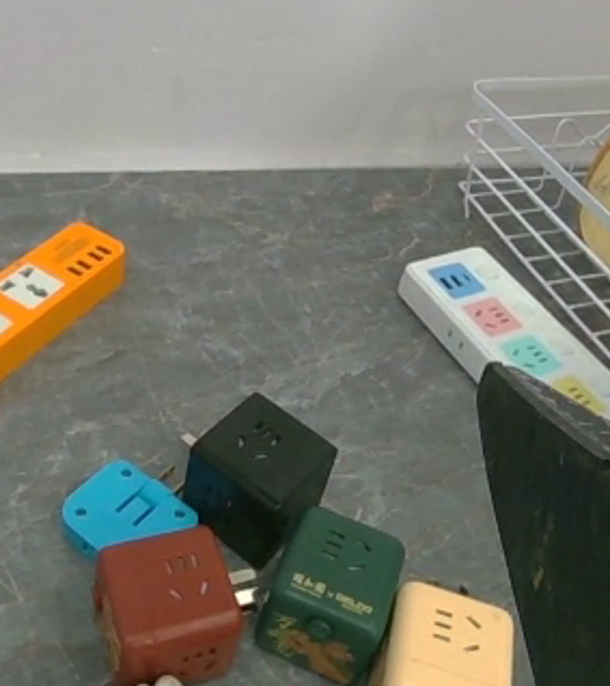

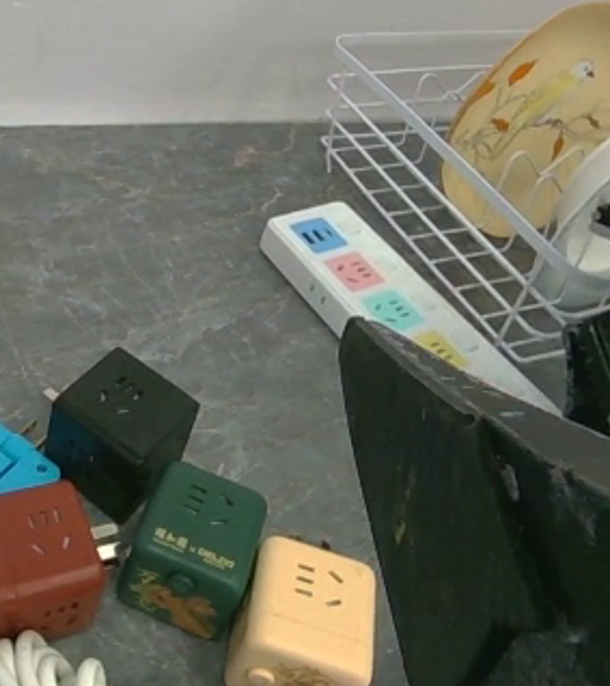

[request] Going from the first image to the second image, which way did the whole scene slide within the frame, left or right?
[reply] left
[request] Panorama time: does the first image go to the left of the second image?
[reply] yes
